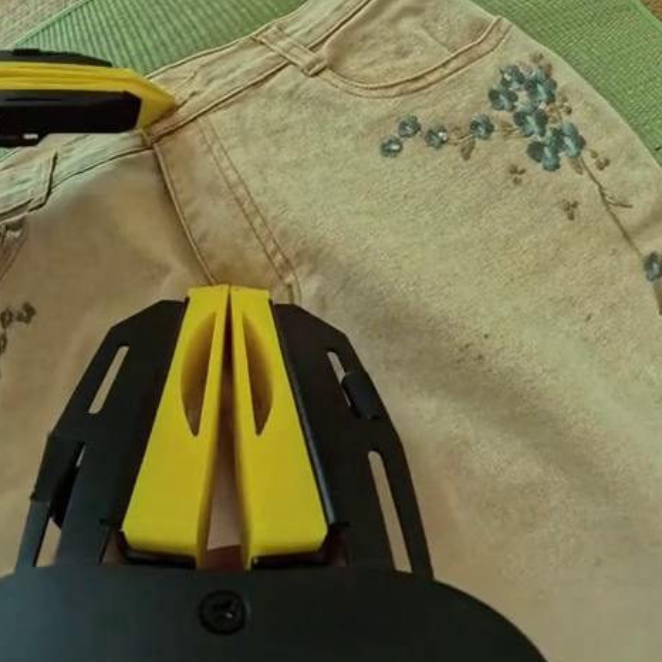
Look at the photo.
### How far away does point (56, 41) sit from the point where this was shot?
Roughly 0.213m.

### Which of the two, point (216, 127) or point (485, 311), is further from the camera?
Point (216, 127) is deeper.

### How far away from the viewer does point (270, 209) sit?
It's about 0.157m away.

